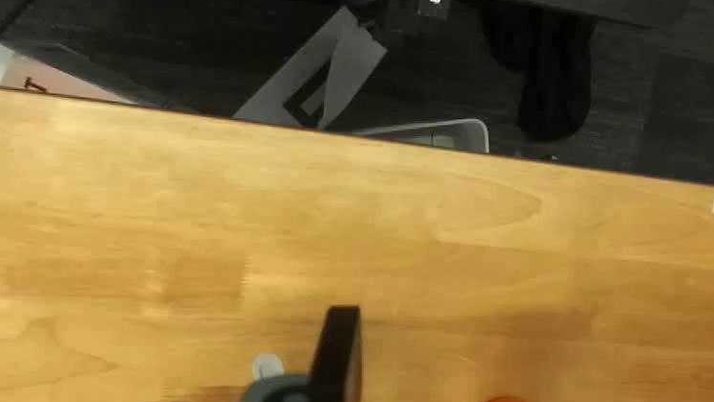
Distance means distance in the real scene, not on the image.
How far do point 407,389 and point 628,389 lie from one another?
0.206 m

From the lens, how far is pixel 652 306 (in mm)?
593

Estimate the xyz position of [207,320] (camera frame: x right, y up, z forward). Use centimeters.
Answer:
(-11.0, -9.0, 53.0)

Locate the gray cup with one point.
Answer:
[267,390]

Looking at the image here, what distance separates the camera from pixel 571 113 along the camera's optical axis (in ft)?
4.422

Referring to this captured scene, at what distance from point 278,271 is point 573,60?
96.3 cm

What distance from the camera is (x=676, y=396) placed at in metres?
0.616

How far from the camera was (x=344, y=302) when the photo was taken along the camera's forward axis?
54.5 cm

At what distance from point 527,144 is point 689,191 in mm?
823

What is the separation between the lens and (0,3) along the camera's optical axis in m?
1.208

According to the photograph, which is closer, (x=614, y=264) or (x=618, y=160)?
(x=614, y=264)

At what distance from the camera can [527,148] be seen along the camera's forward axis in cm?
139.3

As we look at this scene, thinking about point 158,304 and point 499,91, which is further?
point 499,91

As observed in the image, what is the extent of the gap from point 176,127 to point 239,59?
79.7 cm

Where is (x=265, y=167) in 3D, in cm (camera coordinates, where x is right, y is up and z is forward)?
(-6.5, 2.4, 51.6)

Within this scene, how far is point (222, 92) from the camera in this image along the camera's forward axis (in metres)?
1.276

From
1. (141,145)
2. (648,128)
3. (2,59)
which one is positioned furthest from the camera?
(648,128)

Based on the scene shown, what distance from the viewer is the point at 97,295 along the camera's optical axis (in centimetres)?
51.4
